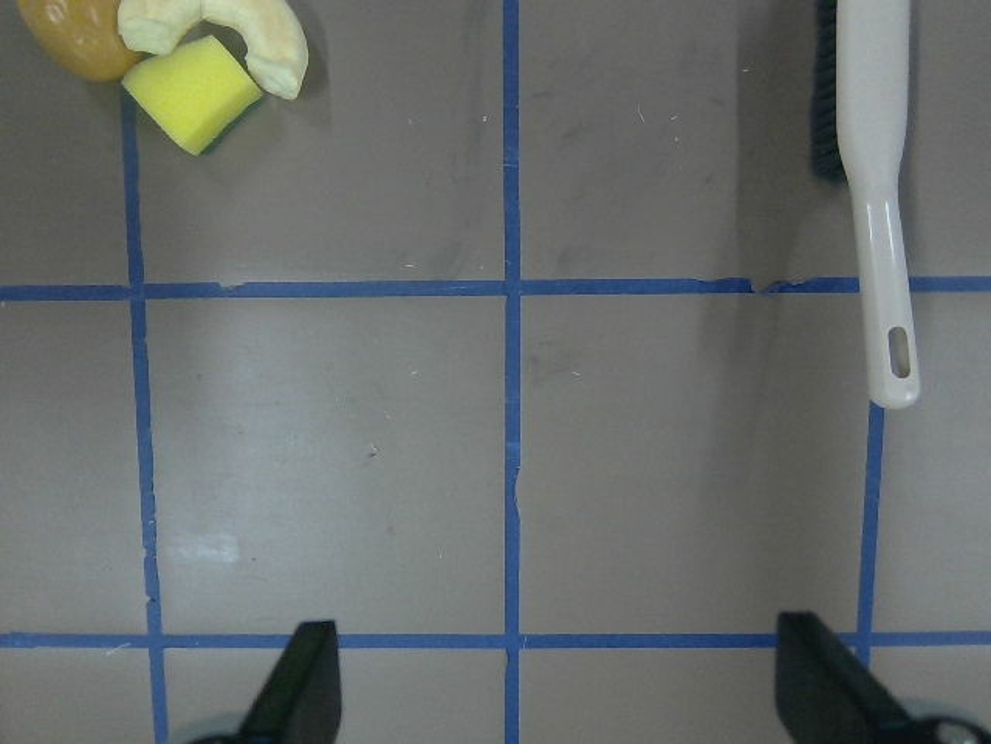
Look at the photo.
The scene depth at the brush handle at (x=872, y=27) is 39.4 cm.
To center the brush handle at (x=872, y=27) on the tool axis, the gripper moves 19.1 cm right and 22.3 cm up.
